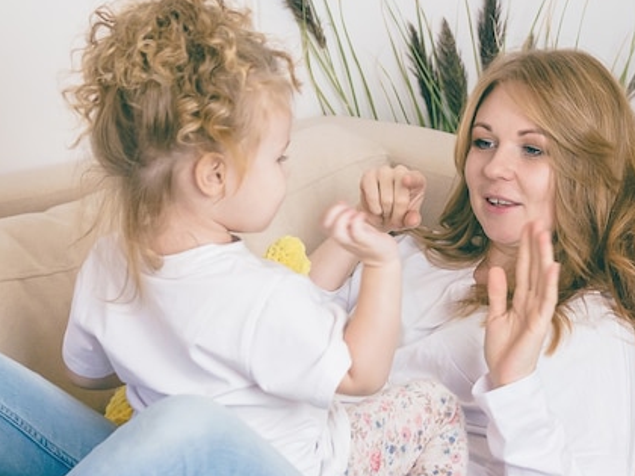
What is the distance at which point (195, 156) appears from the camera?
4.52ft

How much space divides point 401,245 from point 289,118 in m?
0.57

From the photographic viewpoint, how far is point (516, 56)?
1.84m

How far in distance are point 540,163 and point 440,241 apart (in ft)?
0.82

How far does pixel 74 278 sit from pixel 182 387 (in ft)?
1.51

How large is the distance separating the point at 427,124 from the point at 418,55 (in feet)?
0.62

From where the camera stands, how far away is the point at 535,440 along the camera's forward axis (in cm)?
147

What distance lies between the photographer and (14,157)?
7.01 ft

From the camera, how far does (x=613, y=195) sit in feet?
5.79

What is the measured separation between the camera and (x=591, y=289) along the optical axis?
1722 millimetres

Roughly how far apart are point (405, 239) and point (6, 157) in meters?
0.67

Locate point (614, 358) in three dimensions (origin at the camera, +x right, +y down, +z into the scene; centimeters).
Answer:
(38, 15, 162)

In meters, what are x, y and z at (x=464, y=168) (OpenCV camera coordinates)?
(0.21, -0.10, 1.87)

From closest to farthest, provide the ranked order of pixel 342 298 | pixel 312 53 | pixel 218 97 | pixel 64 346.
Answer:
pixel 218 97 < pixel 64 346 < pixel 342 298 < pixel 312 53

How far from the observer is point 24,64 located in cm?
210

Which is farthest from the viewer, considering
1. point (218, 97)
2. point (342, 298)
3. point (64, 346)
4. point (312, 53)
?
point (312, 53)

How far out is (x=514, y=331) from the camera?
4.85 feet

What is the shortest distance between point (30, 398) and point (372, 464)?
0.42m

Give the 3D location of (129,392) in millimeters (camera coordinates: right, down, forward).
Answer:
(-222, 182, 1527)

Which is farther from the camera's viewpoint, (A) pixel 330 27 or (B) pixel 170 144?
(A) pixel 330 27

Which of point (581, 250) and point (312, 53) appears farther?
point (312, 53)

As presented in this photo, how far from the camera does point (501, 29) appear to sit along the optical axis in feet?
8.32
